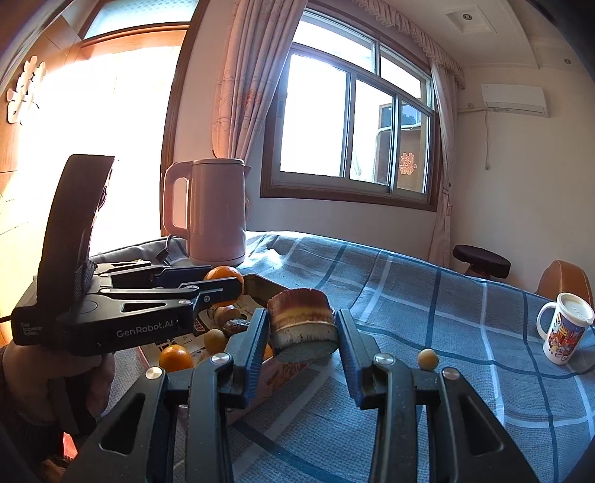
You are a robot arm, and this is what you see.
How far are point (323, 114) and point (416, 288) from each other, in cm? 138.8 centimeters
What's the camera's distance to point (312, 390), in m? 0.192 meters
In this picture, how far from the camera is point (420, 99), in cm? 176.0 centimeters
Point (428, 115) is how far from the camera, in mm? 1728 millimeters
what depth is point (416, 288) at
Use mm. 377 millimeters
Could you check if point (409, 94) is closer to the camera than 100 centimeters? nope
